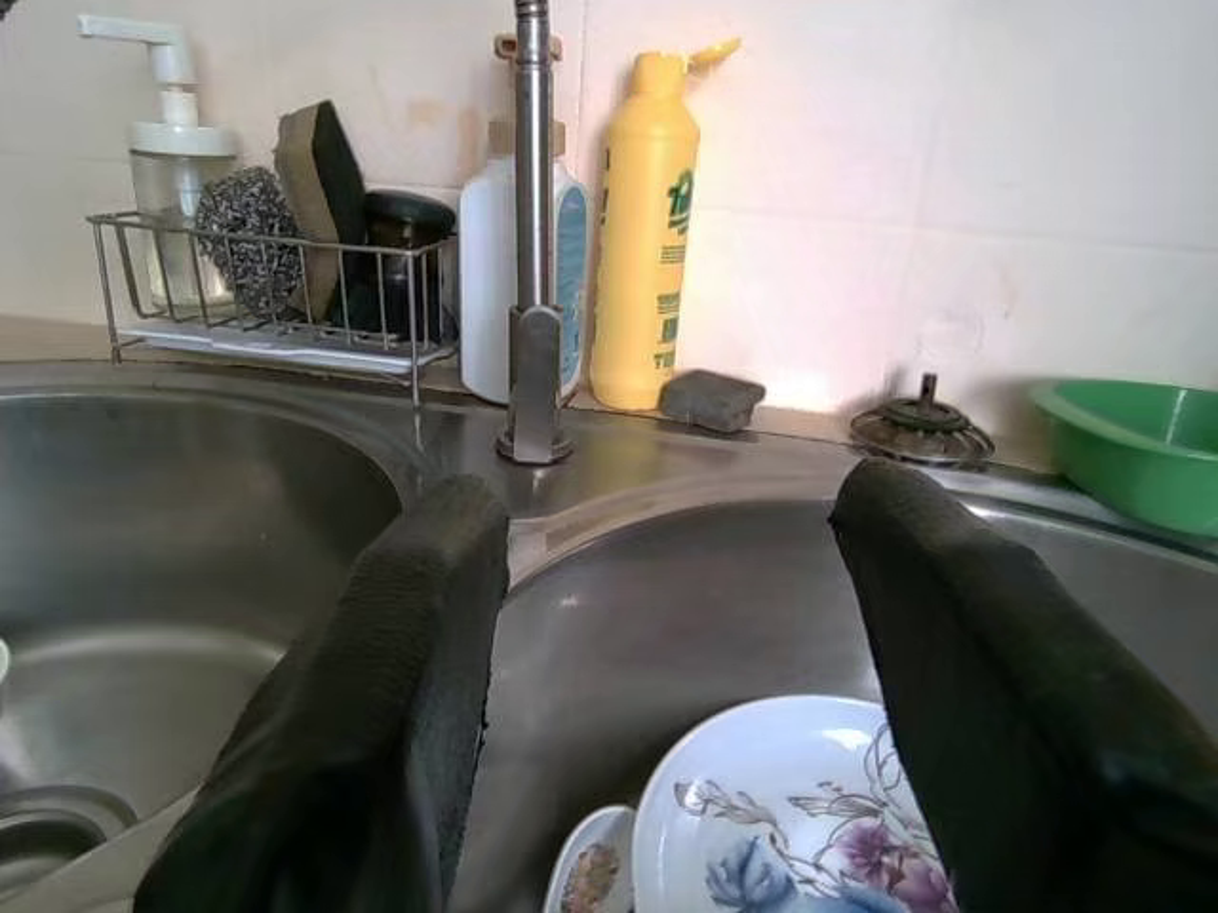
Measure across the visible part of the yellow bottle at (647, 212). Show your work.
True size: about 18.6 cm
Edge pixels: (609, 405), (679, 58)
Size in pixels = sqrt((679 - 609)^2 + (405 - 58)^2) = 354 px
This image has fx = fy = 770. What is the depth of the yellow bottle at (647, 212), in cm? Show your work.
Depth = focal length * true size / size in pixels = 770 * 18.6 / 354 = 40.5 cm
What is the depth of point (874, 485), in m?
0.095
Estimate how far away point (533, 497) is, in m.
0.346
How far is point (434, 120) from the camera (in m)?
0.450
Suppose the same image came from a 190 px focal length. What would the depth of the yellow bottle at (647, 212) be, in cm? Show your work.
Depth = focal length * true size / size in pixels = 190 * 18.6 / 354 = 10.0 cm
